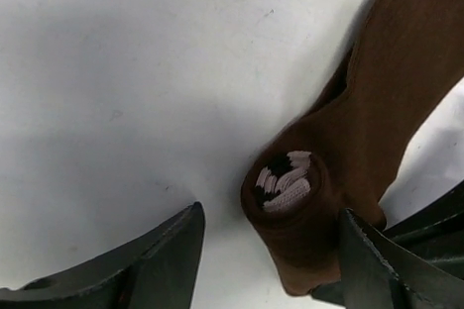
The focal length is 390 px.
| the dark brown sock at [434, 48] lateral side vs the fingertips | right |
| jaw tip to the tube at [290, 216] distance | 9mm |
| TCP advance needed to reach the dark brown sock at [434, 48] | 85mm |
